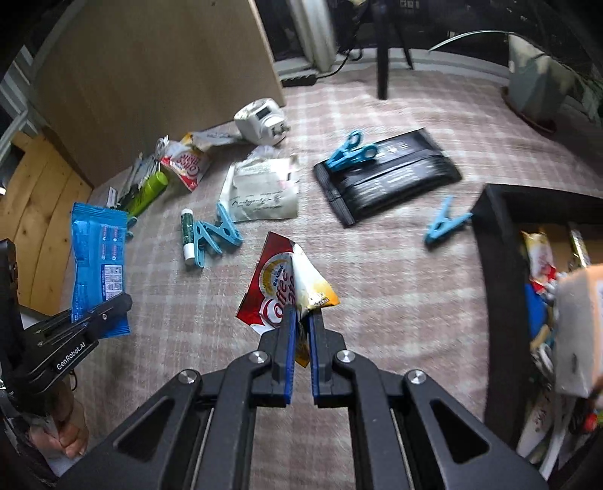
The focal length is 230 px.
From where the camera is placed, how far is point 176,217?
265mm

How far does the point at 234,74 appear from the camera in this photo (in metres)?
0.255

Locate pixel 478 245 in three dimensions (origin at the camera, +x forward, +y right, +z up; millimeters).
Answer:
(161, 158, 5)

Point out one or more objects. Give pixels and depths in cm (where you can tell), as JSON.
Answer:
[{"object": "blue packet", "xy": [97, 259]}, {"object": "coffee sachet", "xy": [274, 287], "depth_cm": 13.0}, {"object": "bench", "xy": [395, 302], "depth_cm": 16.5}]

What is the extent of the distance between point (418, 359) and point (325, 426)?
0.088 meters

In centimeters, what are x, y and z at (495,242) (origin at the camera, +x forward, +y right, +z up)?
(13.2, 15.1, 0.6)

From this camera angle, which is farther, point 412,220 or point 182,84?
point 182,84

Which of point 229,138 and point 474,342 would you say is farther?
point 229,138

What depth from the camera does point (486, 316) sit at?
138 mm

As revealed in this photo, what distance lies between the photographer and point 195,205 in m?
0.264

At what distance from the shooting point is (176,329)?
20.3cm

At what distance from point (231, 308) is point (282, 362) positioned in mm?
136

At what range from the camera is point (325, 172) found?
222 mm

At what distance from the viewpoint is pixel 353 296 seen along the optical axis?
17.6 cm

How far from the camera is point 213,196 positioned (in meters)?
0.260

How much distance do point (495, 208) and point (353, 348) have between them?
0.512ft

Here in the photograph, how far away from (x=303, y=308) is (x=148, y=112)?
0.428 m
